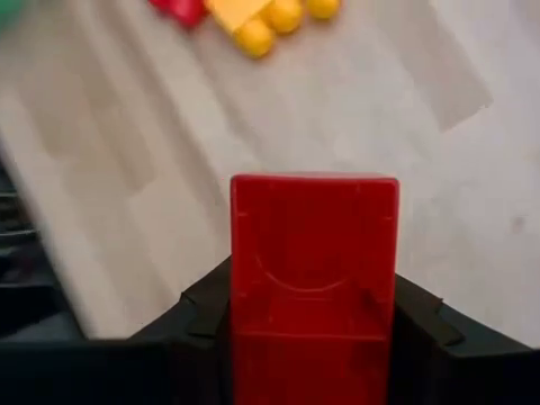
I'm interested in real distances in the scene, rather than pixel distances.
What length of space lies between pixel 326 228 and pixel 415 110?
0.272 metres

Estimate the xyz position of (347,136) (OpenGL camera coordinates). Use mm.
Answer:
(66, 57, -315)

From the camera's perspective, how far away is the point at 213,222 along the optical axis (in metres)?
0.335

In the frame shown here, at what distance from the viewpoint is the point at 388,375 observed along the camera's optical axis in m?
0.076

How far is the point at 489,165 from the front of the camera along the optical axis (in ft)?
0.968

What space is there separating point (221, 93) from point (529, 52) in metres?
0.258

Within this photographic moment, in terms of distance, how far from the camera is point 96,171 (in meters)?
0.357

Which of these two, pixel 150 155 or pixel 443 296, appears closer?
pixel 443 296

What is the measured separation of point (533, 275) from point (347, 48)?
24.1cm

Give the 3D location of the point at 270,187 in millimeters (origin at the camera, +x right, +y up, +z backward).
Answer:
(0, 3, -71)

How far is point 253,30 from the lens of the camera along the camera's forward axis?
0.306 meters

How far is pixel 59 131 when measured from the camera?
0.365m

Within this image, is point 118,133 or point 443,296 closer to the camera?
point 443,296

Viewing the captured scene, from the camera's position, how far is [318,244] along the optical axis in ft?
0.238

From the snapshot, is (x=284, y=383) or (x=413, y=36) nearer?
(x=284, y=383)

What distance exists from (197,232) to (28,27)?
0.278m

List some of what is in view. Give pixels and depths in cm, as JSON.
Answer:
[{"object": "red square-ended plastic brick", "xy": [314, 270], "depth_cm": 7.4}]

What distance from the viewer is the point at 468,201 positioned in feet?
0.975
